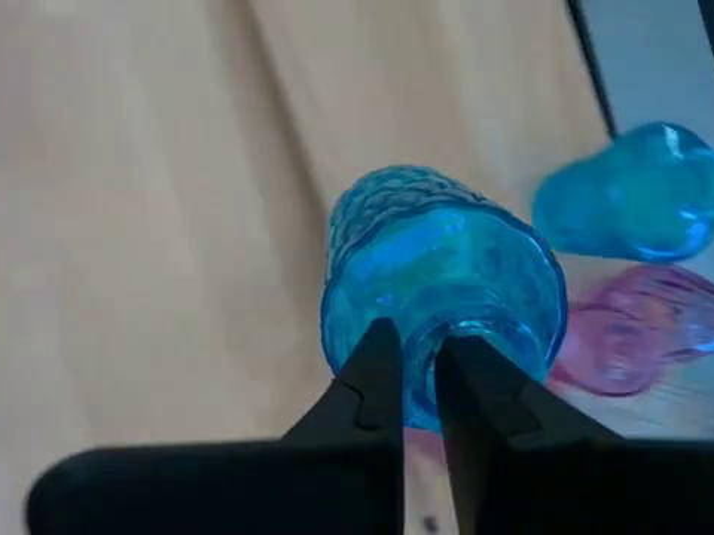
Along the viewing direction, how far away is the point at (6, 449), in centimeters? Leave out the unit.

27.8

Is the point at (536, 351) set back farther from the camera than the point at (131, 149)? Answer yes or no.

no

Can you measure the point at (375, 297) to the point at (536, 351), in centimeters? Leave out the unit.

3.7

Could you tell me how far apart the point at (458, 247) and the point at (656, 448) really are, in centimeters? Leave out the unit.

8.0

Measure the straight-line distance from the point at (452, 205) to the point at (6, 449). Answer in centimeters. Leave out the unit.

30.1

